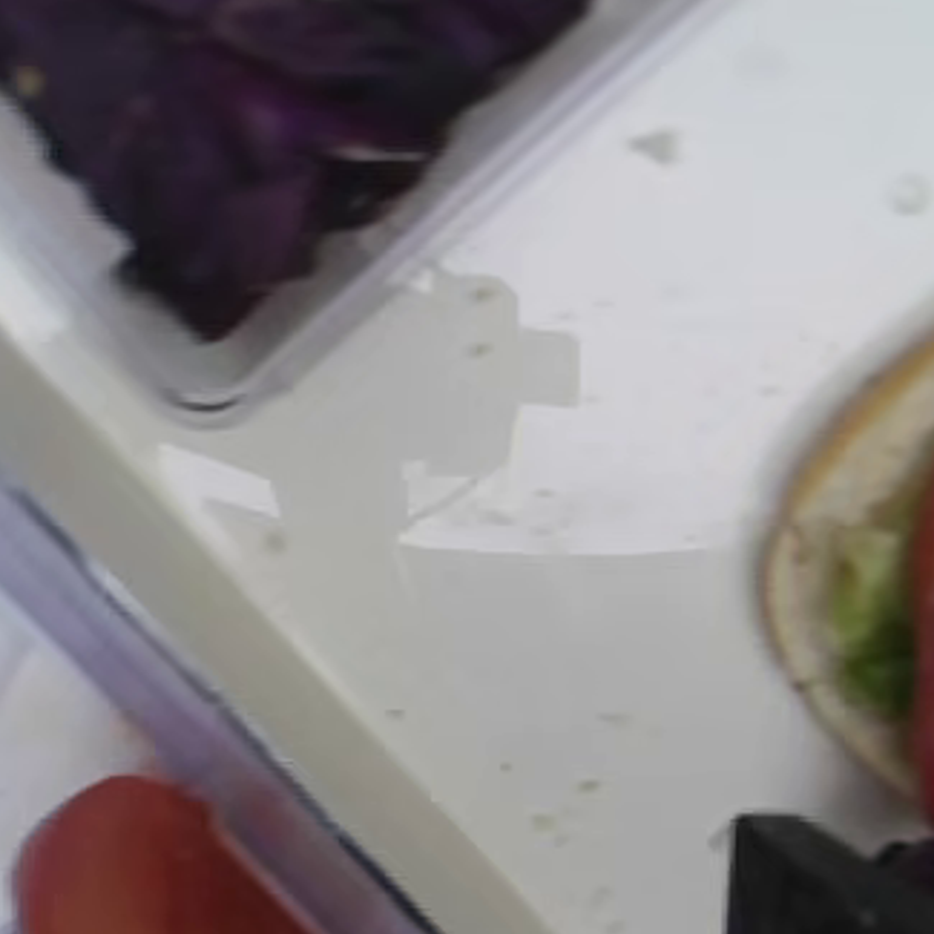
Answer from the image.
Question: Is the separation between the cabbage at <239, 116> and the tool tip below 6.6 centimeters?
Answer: No.

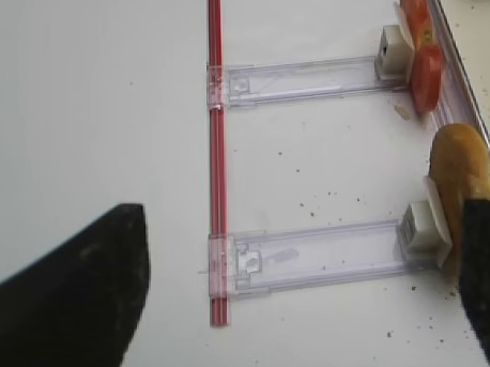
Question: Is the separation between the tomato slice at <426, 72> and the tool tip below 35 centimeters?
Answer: Yes.

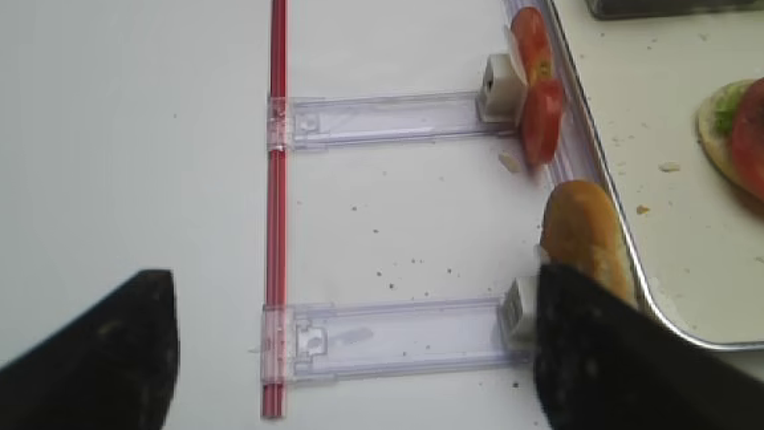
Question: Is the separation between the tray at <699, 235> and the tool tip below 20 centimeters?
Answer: No.

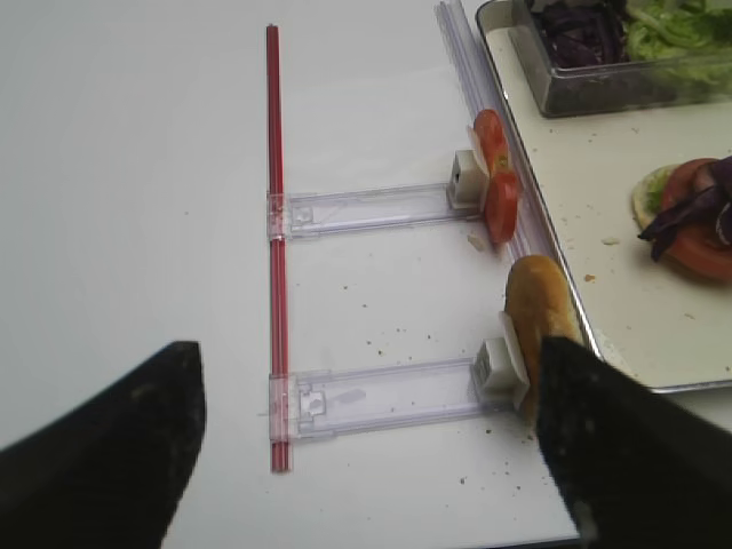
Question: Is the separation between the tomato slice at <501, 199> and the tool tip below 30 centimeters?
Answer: Yes.

